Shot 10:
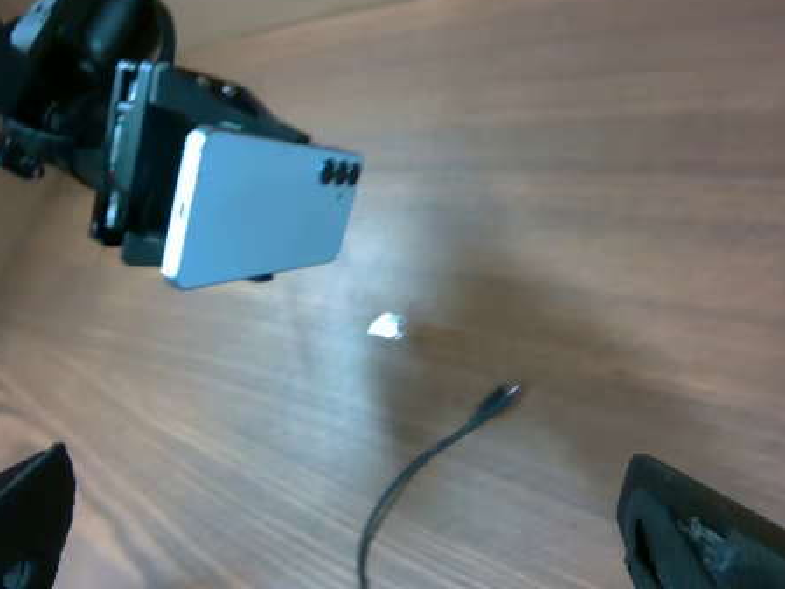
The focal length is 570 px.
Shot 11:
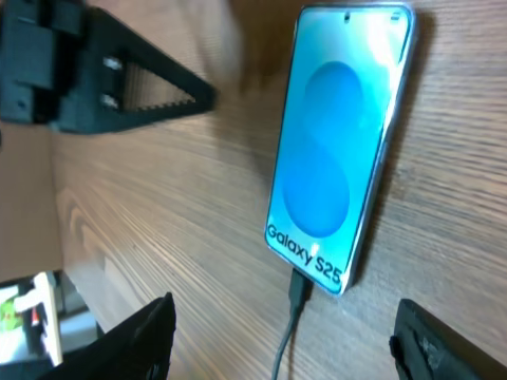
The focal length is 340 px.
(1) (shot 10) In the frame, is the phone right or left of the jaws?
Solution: left
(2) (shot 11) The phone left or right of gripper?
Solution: right
